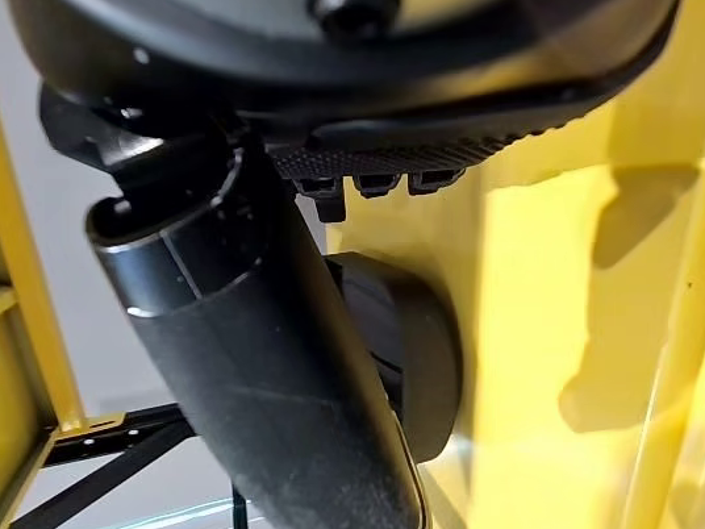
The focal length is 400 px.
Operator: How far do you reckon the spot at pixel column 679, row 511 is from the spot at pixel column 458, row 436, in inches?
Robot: Estimated: 5.6 inches.
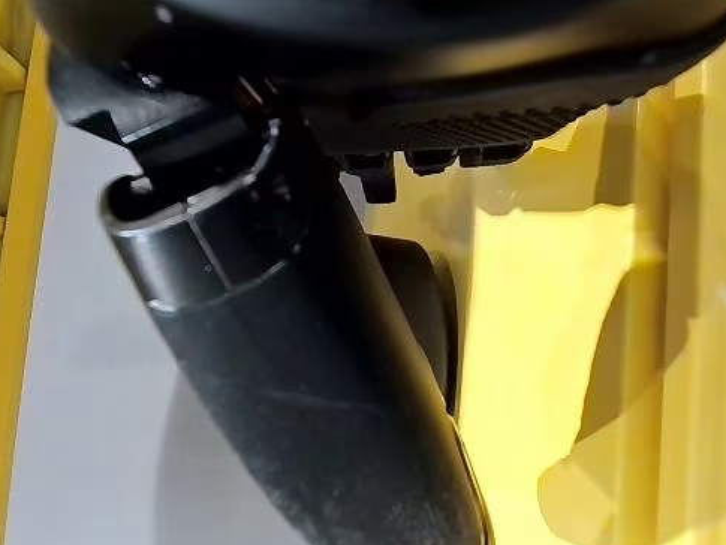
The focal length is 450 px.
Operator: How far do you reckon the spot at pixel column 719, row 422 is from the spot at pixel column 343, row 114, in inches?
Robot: Estimated: 4.0 inches.
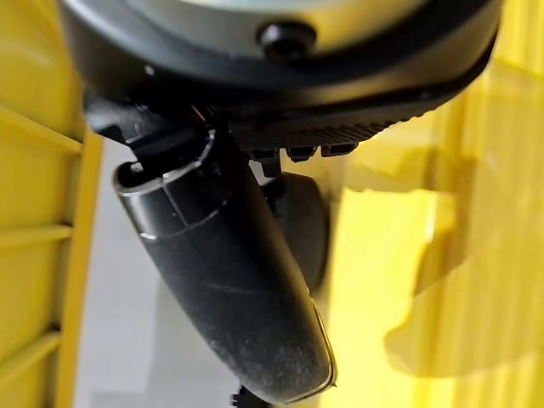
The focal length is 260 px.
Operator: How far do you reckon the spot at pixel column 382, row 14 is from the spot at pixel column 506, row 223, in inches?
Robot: Estimated: 4.4 inches.
